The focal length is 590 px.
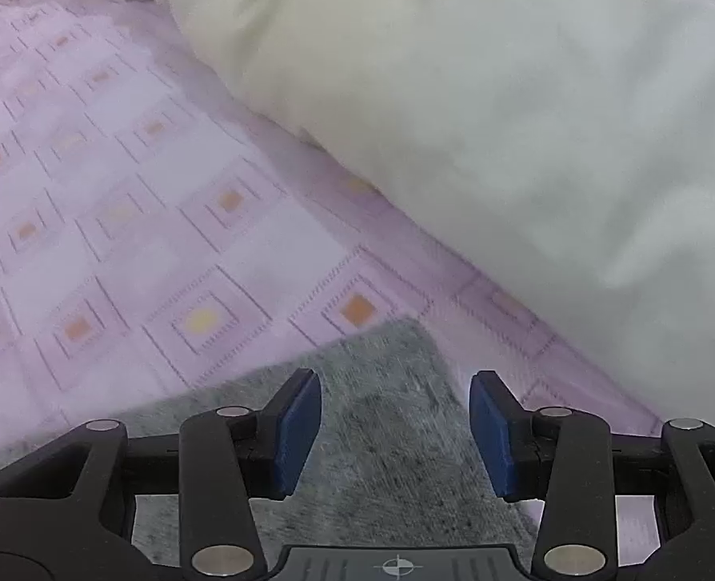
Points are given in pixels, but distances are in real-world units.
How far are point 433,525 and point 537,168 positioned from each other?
0.12m

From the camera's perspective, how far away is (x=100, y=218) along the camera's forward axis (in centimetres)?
26.7

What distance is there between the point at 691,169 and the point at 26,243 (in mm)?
286

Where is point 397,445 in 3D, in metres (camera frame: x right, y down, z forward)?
(0.013, 0.050, 0.190)

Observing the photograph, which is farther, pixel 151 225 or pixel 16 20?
pixel 16 20

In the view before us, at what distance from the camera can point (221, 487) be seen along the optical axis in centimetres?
7.5

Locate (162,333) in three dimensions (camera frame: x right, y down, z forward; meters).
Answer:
(-0.076, 0.017, 0.225)

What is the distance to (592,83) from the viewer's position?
18.1cm

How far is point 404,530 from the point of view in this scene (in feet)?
0.57

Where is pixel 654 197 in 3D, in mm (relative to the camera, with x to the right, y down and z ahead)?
(91, -28, 167)

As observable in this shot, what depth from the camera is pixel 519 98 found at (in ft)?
0.63

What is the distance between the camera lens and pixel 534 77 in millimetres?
190

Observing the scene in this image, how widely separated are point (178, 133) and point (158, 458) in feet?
0.80

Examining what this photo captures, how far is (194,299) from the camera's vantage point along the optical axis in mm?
233

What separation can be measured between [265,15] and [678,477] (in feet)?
0.89

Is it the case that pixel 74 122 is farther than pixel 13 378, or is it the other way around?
pixel 74 122

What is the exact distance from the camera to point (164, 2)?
1.114 ft

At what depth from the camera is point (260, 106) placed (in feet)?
0.93

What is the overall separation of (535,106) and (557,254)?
0.166 feet

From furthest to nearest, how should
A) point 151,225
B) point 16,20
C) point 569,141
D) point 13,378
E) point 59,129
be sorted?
1. point 16,20
2. point 59,129
3. point 151,225
4. point 13,378
5. point 569,141

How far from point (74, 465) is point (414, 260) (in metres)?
0.17

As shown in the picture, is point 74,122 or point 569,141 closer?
point 569,141

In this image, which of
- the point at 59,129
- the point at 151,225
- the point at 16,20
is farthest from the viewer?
the point at 16,20
